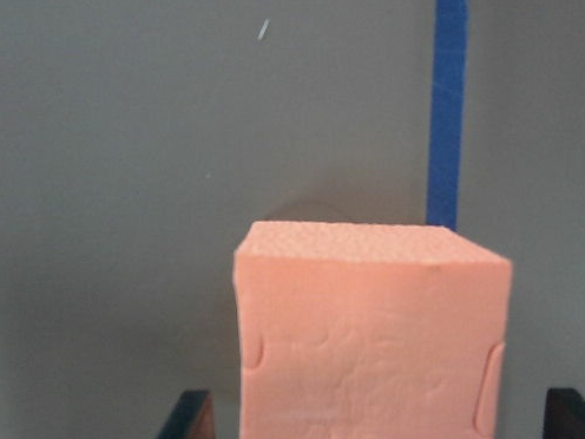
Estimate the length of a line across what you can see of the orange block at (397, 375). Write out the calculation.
Real span ≈ 5.3 cm
Edges: (242, 375), (499, 375)
Apparent span = 499 - 242 = 257 px
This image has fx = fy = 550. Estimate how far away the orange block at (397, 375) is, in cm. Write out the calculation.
Distance from the camera = focal length * real span / apparent span = 550 * 5.3 / 257 = 11.3 cm
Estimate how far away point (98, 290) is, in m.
0.172
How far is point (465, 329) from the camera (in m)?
0.112
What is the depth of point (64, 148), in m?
0.163
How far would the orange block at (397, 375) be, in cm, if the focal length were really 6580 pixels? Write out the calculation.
Distance from the camera = focal length * real span / apparent span = 6580 * 5.3 / 257 = 135.7 cm
